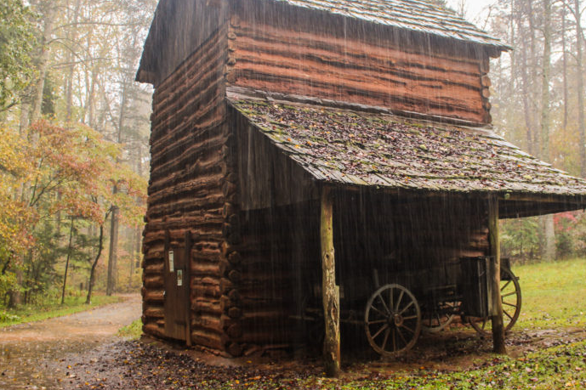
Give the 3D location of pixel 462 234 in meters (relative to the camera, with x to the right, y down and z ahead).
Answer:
(3.88, 0.91, 12.59)

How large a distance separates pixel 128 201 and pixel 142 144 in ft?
42.6

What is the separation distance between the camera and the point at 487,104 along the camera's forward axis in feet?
43.1

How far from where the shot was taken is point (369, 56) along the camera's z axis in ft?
38.9

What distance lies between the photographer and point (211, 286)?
1025 centimetres

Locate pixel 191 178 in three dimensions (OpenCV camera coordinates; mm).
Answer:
(-2073, -362, 11452)

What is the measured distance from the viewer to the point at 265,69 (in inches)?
421

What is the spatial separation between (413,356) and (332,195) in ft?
11.7

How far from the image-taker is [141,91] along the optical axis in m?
33.2

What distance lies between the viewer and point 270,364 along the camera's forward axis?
9484 millimetres

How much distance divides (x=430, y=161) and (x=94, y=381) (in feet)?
21.3

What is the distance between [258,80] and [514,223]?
1837 cm

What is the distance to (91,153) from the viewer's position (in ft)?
72.8

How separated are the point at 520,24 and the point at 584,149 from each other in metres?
8.81

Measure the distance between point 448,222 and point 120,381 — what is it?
748cm

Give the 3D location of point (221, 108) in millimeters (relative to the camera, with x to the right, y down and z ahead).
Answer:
(-1301, -1593, 10075)

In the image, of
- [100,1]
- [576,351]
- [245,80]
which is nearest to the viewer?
[576,351]

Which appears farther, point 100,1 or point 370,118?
point 100,1

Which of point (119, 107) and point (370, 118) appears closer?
point (370, 118)

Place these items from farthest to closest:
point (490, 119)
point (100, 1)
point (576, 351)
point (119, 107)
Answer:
1. point (119, 107)
2. point (100, 1)
3. point (490, 119)
4. point (576, 351)

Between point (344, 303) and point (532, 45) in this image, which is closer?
point (344, 303)

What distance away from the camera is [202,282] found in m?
10.6

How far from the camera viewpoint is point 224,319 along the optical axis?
31.5 feet
